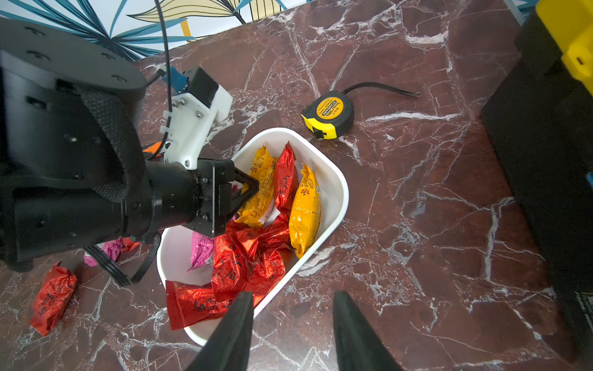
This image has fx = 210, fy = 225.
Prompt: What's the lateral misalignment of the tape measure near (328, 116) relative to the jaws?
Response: Right 54 millimeters

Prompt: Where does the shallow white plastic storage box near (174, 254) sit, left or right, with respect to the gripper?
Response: Left

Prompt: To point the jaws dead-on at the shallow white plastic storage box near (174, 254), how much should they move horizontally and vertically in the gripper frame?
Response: Left 160 millimeters; down 118 millimeters

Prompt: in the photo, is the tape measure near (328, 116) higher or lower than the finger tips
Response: Higher

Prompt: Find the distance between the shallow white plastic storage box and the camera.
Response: 281 millimeters

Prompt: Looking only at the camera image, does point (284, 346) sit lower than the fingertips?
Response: Yes

